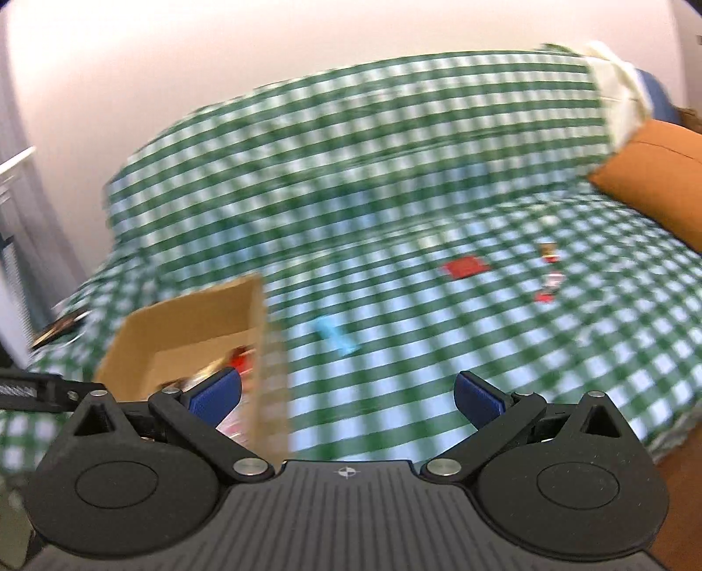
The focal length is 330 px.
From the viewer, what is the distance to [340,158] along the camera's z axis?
0.720 m

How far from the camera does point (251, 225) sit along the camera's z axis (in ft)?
2.484

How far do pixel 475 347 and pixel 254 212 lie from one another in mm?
572

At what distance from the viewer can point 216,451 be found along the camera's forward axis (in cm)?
6.1

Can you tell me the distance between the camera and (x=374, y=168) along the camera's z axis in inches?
28.68

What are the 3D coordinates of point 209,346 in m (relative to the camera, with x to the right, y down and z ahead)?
(-0.257, 0.098, 0.568)

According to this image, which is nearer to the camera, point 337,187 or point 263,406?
point 263,406

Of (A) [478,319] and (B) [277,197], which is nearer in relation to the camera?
(A) [478,319]

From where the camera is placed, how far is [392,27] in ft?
2.242

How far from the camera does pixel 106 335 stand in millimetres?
532

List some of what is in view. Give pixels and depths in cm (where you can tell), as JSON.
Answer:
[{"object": "orange cushion", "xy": [658, 175]}, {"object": "red square", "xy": [464, 267], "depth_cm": 62.7}, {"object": "blue strip", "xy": [335, 338], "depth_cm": 55.6}]

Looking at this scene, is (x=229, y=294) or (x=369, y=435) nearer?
(x=369, y=435)

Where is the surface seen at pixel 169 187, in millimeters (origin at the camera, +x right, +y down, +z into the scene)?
(-449, -266, 710)

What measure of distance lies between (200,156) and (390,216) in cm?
49.0

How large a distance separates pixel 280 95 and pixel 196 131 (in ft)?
0.733

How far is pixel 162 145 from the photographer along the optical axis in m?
0.676

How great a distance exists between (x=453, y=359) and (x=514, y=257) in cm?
30.0

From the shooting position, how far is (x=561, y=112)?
67.4cm
